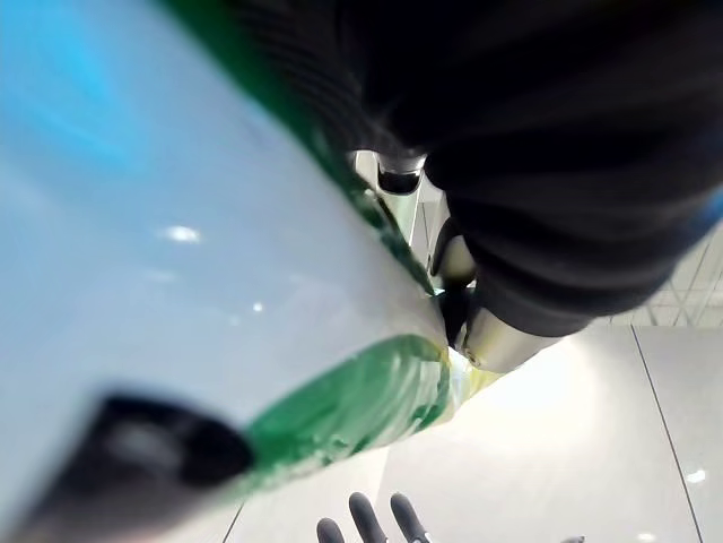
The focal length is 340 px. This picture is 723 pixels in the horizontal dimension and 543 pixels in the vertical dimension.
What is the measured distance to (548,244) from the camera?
0.207 feet

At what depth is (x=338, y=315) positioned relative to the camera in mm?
68

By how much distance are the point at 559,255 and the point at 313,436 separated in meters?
0.06

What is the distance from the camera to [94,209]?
1.79 inches

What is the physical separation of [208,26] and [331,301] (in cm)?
4.9

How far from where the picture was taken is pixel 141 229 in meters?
0.05

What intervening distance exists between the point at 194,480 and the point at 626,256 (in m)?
0.09

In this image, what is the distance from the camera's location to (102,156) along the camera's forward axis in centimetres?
4.4

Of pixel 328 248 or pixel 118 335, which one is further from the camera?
pixel 328 248

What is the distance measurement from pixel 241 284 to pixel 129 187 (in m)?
0.02

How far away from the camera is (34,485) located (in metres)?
0.04

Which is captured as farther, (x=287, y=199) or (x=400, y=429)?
(x=400, y=429)

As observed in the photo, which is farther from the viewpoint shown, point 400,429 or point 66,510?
point 400,429

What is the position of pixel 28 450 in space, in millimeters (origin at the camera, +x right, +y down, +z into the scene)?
(-38, 18, 37)

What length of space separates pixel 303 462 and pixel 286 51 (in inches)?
2.86

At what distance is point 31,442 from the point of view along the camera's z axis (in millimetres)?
38

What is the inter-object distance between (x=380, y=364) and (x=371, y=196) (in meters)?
0.04

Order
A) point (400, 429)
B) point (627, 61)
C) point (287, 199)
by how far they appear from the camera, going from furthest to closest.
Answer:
1. point (400, 429)
2. point (287, 199)
3. point (627, 61)

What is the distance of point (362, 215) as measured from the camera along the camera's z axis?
81mm

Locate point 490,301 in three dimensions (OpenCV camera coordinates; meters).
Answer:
(0.030, 0.004, 0.085)

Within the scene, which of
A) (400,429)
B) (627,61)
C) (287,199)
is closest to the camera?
(627,61)

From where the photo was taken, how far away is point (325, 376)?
6.0 cm

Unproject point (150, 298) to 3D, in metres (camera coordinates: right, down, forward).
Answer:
(-0.033, 0.002, 0.051)
